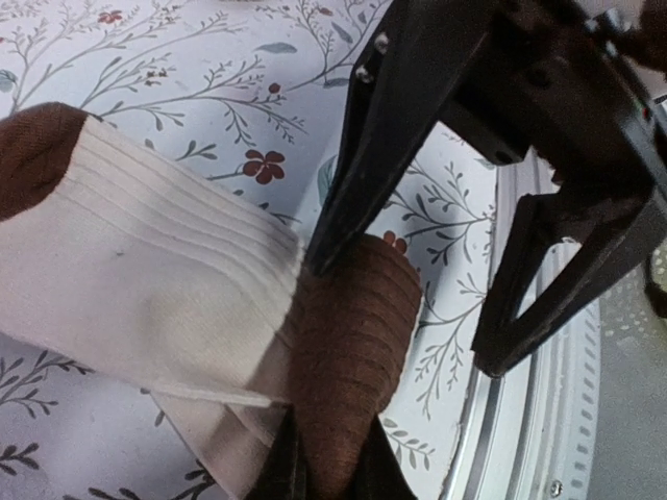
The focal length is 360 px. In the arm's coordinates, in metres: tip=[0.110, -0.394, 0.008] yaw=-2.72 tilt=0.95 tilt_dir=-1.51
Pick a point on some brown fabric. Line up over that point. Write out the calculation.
Brown fabric: at (349, 345)
Spot straight below the gripper: (331, 424)
Error right in the picture ≈ -0.004 m
Error up in the picture ≈ 0.021 m
Picture right, in the arm's axes = (cos(yaw), sin(yaw)) = (cos(-2.72), sin(-2.72)) = (-0.912, -0.409)
Picture up, in the arm's axes = (-sin(yaw), cos(yaw)) = (0.409, -0.912)
Move = error right · picture right + error up · picture up = -0.004 · (-0.912, -0.409) + 0.021 · (0.409, -0.912) = (0.012, -0.018) m
Goal = tip + move = (0.110, -0.394) + (0.012, -0.018) = (0.122, -0.412) m
Distance to move = √(0.012² + (-0.018)²) = 0.022 m
Already lined up (within 0.02 m)? 0.022 ≥ 0.02, so no
